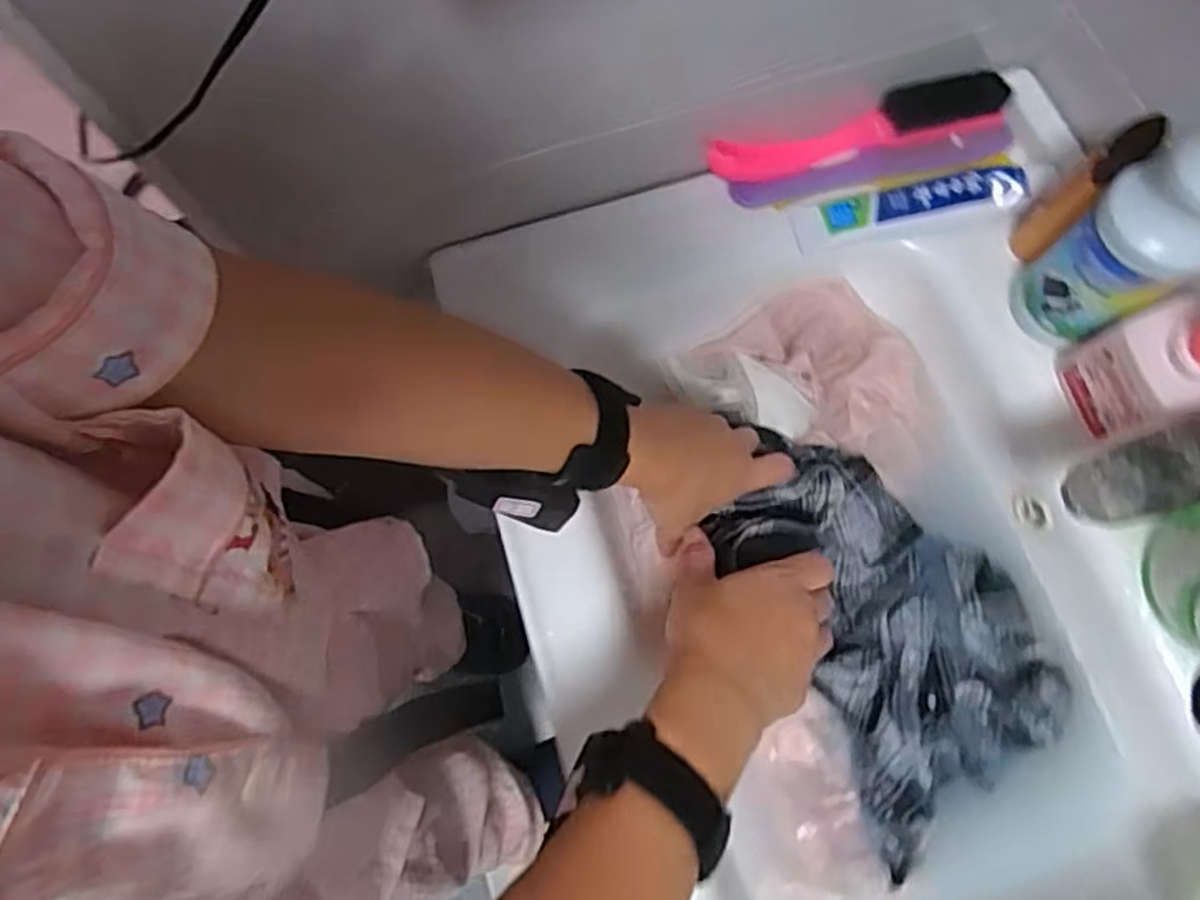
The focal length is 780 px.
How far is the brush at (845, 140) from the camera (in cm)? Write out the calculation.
Edges: (708, 167), (1010, 88)
Real span across the line of sight ≈ 23.0 cm
Span in the image = √((1010 − 708)² + (167 − 88)²) = 312 px
Distance = focal length × real span ÷ span in the image = 780 × 23.0 ÷ 312 = 57.5 cm
